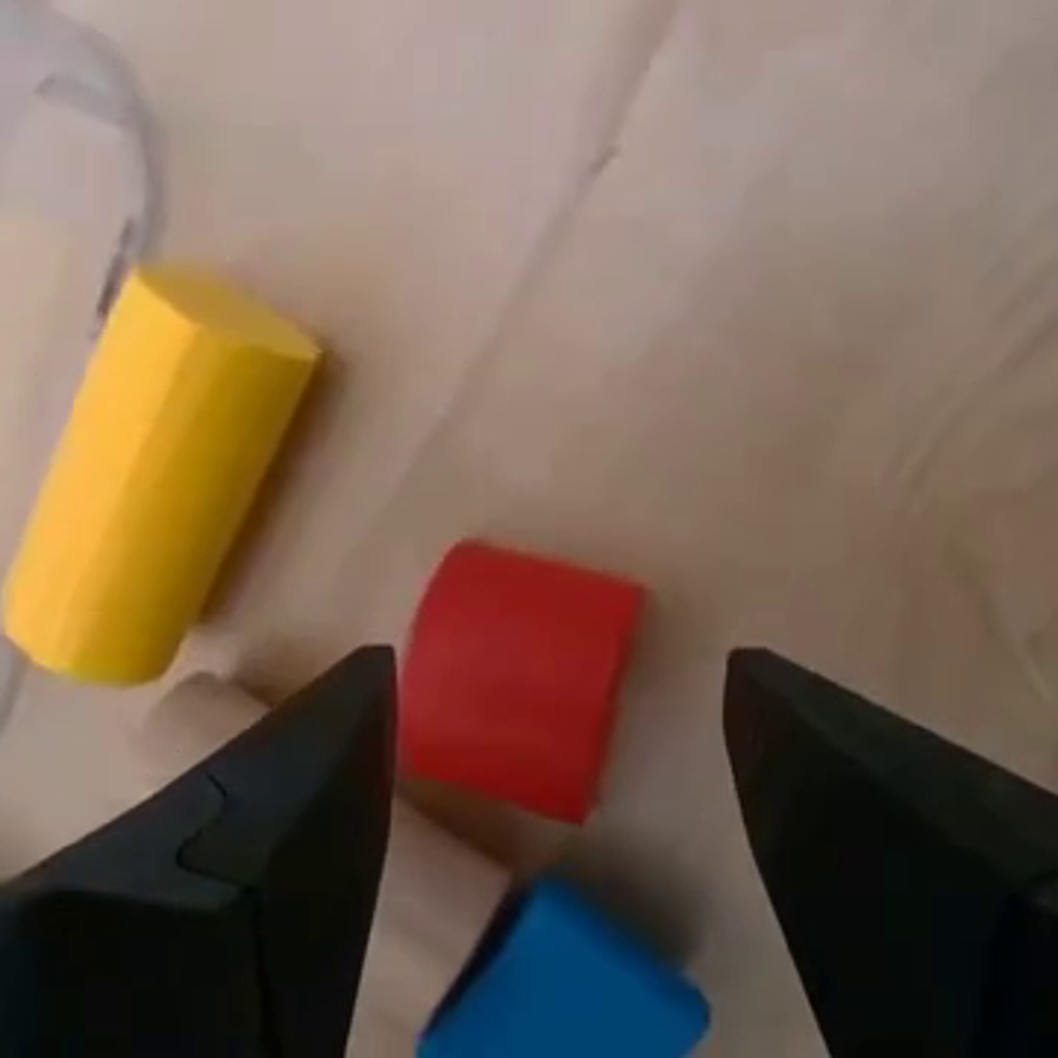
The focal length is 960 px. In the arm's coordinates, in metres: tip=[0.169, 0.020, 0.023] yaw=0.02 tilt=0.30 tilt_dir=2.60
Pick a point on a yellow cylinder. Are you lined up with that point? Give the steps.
Yellow cylinder: at (157, 471)
Going straight down, the gripper lands at: (581, 657)
Gap right in the picture: about -0.060 m
Gap up in the picture: about 0.024 m
Picture right, in the arm's axes = (cos(yaw), sin(yaw)) = (cos(0.02), sin(0.02)) = (1.000, 0.020)
Picture up, in the arm's axes = (-sin(yaw), cos(yaw)) = (-0.020, 1.000)
Move = gap right * picture right + gap up * picture up = -0.060 * (1.000, 0.020) + 0.024 * (-0.020, 1.000) = (-0.060, 0.023) m
New position = tip + move = (0.169, 0.020) + (-0.060, 0.023) = (0.109, 0.043) m
Length of the move = sqrt((-0.060)^2 + 0.023^2) = 0.064 m
Lined up (within 0.02 m)? 0.064 >= 0.02, so no
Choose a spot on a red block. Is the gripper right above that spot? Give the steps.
Red block: at (521, 677)
Going straight down, the gripper lands at: (581, 657)
Gap right in the picture: about -0.008 m
Gap up in the picture: about -0.003 m
Picture right, in the arm's axes = (cos(yaw), sin(yaw)) = (cos(0.02), sin(0.02)) = (1.000, 0.020)
Picture up, in the arm's axes = (-sin(yaw), cos(yaw)) = (-0.020, 1.000)
Move = gap right * picture right + gap up * picture up = -0.008 * (1.000, 0.020) + (-0.003) * (-0.020, 1.000) = (-0.008, -0.003) m
New position = tip + move = (0.169, 0.020) + (-0.008, -0.003) = (0.161, 0.017) m
Length of the move = sqrt((-0.008)^2 + (-0.003)^2) = 0.009 m
Lined up (within 0.02 m)? 0.009 < 0.02, so yes
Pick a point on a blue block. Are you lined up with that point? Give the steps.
Blue block: at (556, 985)
Going straight down, the gripper lands at: (581, 657)
Gap right in the picture: about -0.003 m
Gap up in the picture: about -0.049 m
Picture right, in the arm's axes = (cos(yaw), sin(yaw)) = (cos(0.02), sin(0.02)) = (1.000, 0.020)
Picture up, in the arm's axes = (-sin(yaw), cos(yaw)) = (-0.020, 1.000)
Move = gap right * picture right + gap up * picture up = -0.003 * (1.000, 0.020) + (-0.049) * (-0.020, 1.000) = (-0.002, -0.049) m
New position = tip + move = (0.169, 0.020) + (-0.002, -0.049) = (0.167, -0.029) m
Length of the move = sqrt((-0.002)^2 + (-0.049)^2) = 0.049 m
Lined up (within 0.02 m)? 0.049 >= 0.02, so no
